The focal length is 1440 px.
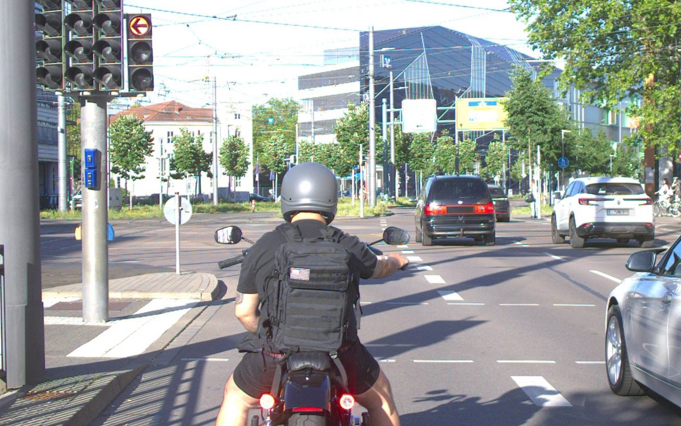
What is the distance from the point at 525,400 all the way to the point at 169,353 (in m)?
3.71

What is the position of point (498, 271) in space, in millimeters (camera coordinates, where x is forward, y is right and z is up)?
(24317, 2669, -976)

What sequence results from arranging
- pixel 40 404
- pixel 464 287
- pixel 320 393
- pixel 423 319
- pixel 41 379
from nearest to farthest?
pixel 320 393 < pixel 40 404 < pixel 41 379 < pixel 423 319 < pixel 464 287

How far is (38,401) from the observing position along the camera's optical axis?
30.2 feet

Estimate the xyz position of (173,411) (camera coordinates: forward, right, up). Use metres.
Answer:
(9.78, -1.13, -1.33)

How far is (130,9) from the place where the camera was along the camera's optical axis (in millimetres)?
14850

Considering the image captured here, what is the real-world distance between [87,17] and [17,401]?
6.57 metres

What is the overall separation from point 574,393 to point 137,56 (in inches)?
250

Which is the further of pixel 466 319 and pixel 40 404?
pixel 466 319

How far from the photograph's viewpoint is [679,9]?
61622 mm

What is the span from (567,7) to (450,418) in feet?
193

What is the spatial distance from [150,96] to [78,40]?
96 cm

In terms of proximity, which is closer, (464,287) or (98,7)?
(98,7)

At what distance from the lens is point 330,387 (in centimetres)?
590

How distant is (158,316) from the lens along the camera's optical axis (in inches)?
630

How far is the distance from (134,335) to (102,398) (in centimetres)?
463

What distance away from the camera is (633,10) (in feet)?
205

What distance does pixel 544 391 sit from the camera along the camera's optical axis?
10.6 meters

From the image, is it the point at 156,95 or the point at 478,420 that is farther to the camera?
the point at 156,95

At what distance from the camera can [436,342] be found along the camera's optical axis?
13.7 m

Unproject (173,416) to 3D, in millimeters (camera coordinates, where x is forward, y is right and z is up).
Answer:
(9421, -1091, -1321)

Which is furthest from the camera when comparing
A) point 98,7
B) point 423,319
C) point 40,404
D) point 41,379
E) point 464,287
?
point 464,287

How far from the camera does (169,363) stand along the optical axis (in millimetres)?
12067
